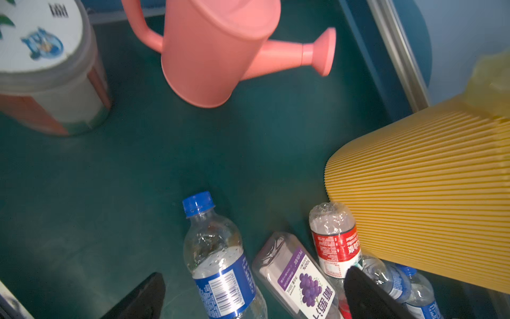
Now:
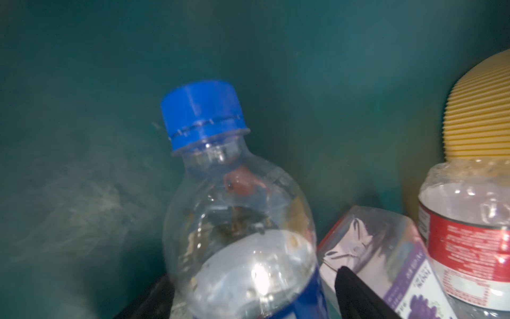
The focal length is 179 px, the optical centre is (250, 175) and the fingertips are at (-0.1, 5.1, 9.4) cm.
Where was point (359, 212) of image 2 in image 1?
[275, 235]
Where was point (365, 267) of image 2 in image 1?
[272, 260]
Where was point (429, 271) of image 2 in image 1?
[309, 260]
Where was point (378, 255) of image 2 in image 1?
[279, 254]
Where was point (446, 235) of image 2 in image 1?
[318, 242]
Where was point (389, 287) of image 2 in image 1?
[284, 268]
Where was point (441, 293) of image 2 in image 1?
[319, 272]
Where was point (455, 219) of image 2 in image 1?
[318, 233]
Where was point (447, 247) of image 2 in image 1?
[320, 248]
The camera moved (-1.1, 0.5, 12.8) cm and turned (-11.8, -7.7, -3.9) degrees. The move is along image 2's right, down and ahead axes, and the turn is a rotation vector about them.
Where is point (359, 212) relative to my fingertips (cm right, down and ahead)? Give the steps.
Match in image 1: (275, 235)
Lens distortion: small
Corrected for the turn = (275, 235) rotated by (11.8, 7.7, 3.9) degrees = (296, 199)
Parallax in x = 296 − 359 = -63 px
Pixels from centre = 296 − 250 = 46 px
Depth = (focal length × move right − pixels from centre × move ahead) ÷ parallax = (179 × (-1.1) − 46 × 12.8) ÷ (-63) = (-196.9 − 588.8) ÷ (-63) = -785.7 ÷ (-63) = 12.5 cm
Right of the camera ≈ 7.6 cm
Down from the camera ≈ 2.4 cm
From the fingertips = (right, down, depth) − fingertips = (7.6, 2.4, 12.5) − (-0.1, 5.1, 9.4) = (7.7, -2.7, 3.1) cm
Between the fingers? no
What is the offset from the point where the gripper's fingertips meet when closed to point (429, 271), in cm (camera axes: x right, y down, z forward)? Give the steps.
Match in image 1: (309, 260)
Lens distortion: small
Corrected for the turn = (309, 260) rotated by (11.8, 7.7, 3.9) degrees = (327, 226)
Parallax in x = 327 − 429 = -102 px
Pixels from centre = 327 − 250 = 77 px
Depth = (focal length × move right − pixels from centre × move ahead) ÷ parallax = (179 × (-1.1) − 77 × 12.8) ÷ (-102) = (-196.9 − 985.6) ÷ (-102) = -1182.5 ÷ (-102) = 11.6 cm
Right of the camera ≈ 11.7 cm
Down from the camera ≈ 5.7 cm
From the fingertips = (right, down, depth) − fingertips = (11.7, 5.7, 11.6) − (-0.1, 5.1, 9.4) = (11.8, 0.6, 2.2) cm
Between the fingers? no
